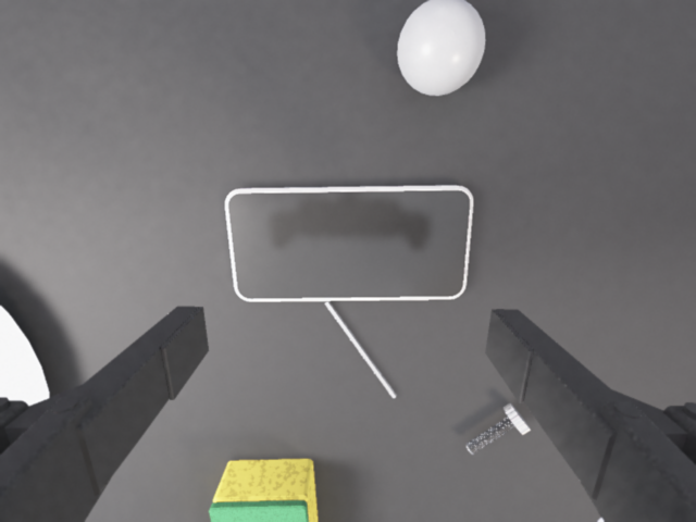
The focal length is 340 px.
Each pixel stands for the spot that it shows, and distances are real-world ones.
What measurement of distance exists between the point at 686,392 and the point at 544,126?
0.213 metres

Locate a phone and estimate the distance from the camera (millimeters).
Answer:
(349, 243), 201 millimeters

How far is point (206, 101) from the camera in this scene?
188 millimetres

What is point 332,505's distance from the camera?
26.9 cm

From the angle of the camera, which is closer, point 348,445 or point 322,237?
point 322,237

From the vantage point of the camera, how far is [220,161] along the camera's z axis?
0.646 ft

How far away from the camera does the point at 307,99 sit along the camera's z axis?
0.188m

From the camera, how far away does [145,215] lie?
0.676 ft

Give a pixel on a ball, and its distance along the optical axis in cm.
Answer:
(440,46), 14.6 cm

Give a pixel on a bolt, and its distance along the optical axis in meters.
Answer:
(499, 430), 0.234 meters

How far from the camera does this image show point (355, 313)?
22.3 cm

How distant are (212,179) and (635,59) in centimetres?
23.9

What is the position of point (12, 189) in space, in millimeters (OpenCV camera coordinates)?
(-198, -42, 202)

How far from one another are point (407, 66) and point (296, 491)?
26.1 centimetres

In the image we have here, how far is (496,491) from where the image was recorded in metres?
0.264

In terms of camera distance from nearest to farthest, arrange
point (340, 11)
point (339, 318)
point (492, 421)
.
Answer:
point (340, 11), point (339, 318), point (492, 421)

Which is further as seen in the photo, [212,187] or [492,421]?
[492,421]

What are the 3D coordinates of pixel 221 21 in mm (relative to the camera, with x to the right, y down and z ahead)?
(-66, -124, 177)

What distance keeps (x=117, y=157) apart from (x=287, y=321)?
0.138 metres

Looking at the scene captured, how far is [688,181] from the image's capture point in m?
0.198
